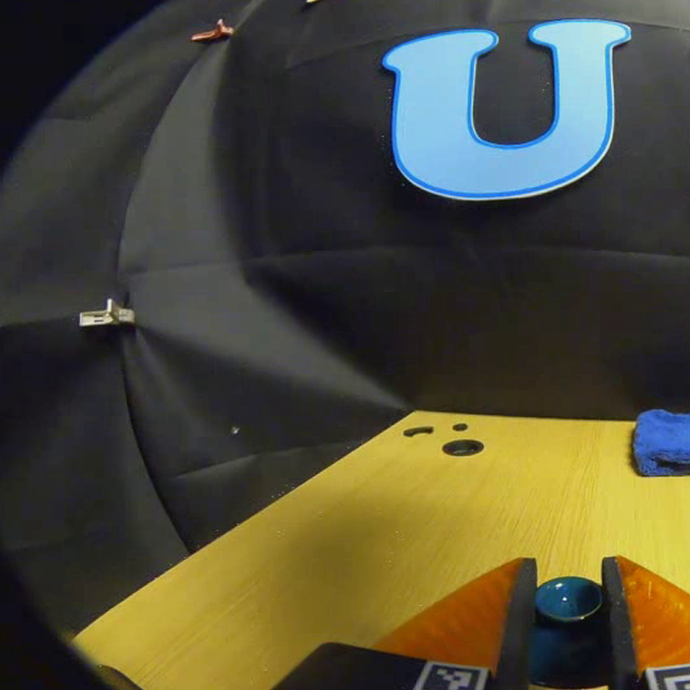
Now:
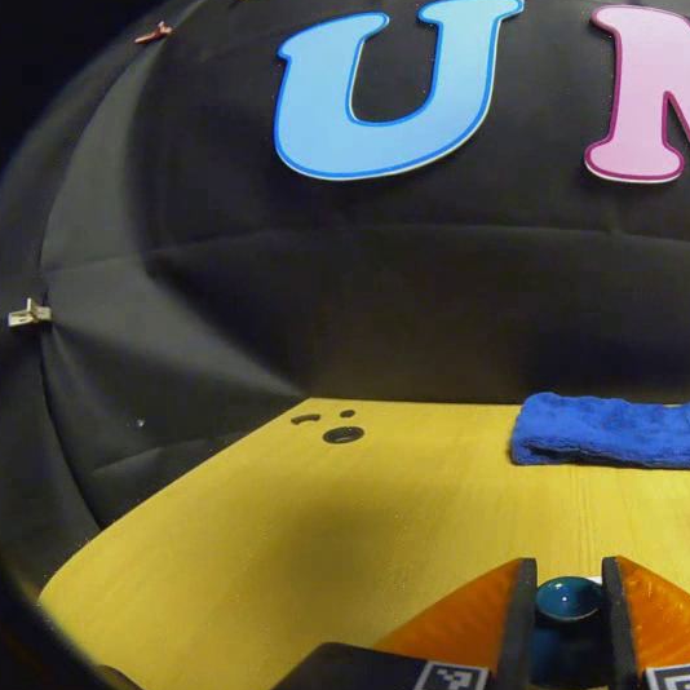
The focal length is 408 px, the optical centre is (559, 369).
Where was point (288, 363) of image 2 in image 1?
[392, 376]
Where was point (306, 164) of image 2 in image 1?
[431, 182]
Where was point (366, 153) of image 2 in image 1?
[493, 174]
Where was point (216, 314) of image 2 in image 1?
[321, 325]
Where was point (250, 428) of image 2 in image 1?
[357, 439]
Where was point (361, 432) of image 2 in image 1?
[480, 445]
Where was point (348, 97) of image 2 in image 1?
[469, 116]
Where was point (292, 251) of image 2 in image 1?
[411, 267]
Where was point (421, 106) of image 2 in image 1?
[547, 131]
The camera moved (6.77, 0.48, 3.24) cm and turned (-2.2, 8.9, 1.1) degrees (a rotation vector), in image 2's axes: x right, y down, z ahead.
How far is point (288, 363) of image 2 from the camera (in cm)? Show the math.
Same point in image 1: (392, 376)
Lens distortion: too large to triangulate
Depth ≈ 50.9 cm
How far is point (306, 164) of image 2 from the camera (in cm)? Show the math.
Same point in image 1: (431, 182)
Lens distortion: too large to triangulate
Depth ≈ 34.3 cm
